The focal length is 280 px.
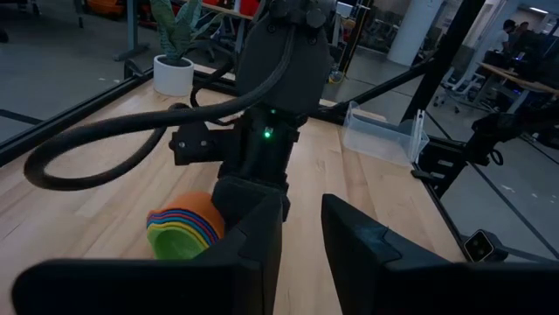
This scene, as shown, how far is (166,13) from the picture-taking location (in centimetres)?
60.6

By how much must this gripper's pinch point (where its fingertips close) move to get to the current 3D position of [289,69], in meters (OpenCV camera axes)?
(-0.004, -0.081, 0.083)

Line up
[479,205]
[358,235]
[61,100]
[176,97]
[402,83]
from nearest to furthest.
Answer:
[358,235] → [176,97] → [402,83] → [61,100] → [479,205]

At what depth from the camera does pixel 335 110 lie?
0.816 metres

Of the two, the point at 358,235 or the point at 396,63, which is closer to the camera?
the point at 358,235

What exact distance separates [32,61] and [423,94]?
9.783 feet

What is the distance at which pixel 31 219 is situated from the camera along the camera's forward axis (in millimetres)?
333

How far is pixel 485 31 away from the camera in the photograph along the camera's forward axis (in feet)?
14.430

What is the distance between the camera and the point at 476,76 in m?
4.567

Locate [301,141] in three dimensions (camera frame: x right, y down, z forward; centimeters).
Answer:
(4.9, -4.5, 67.6)

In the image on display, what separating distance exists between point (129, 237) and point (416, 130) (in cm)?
69.0

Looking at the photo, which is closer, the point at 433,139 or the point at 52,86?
the point at 433,139

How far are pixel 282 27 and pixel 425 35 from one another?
5510 millimetres

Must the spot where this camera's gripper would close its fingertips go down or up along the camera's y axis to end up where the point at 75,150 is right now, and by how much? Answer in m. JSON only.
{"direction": "up", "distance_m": 0.034}

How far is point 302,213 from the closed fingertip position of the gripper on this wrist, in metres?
0.365

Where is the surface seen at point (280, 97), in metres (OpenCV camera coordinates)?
(0.000, -0.043, 0.195)

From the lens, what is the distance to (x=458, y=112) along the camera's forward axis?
14.507ft

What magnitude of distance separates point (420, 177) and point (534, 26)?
5431mm

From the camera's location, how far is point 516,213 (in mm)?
2421

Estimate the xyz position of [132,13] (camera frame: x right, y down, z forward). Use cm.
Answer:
(-151.9, -149.6, 285.7)

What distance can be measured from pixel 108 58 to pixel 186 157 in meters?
3.170

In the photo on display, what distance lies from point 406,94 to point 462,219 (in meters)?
1.867

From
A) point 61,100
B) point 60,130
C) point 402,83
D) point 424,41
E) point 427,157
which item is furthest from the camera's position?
point 424,41

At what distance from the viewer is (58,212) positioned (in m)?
0.350

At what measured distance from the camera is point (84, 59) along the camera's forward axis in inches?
102.25

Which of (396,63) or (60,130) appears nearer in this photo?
(60,130)

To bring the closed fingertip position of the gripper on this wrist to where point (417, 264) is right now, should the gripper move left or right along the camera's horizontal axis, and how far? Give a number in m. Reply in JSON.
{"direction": "right", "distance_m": 0.018}
